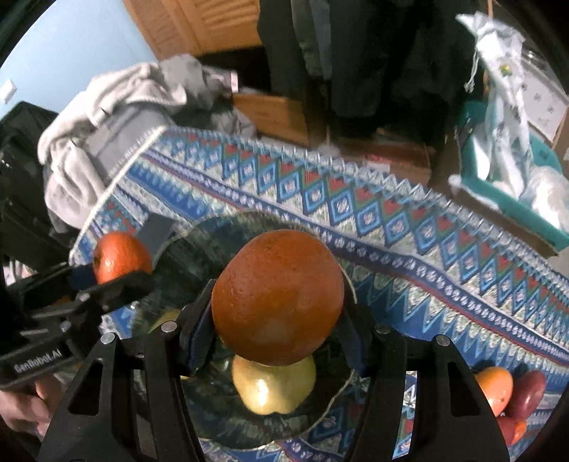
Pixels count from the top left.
Input: Which object, the surface at column 195, row 125 or the surface at column 307, row 62, has more distance to the camera?
Output: the surface at column 195, row 125
Input: Which object, the surface at column 212, row 323 or the surface at column 242, row 417, has more distance to the camera?
Output: the surface at column 242, row 417
Input: Which object, the surface at column 213, row 117 or the surface at column 461, row 203, has more distance to the camera?
Output: the surface at column 213, row 117
Input: Any idea how far the surface at column 461, row 203 is from the surface at column 195, row 125? Report lengths in cm. A rough figure will do. Don't use digits.
Output: seventy-nine centimetres
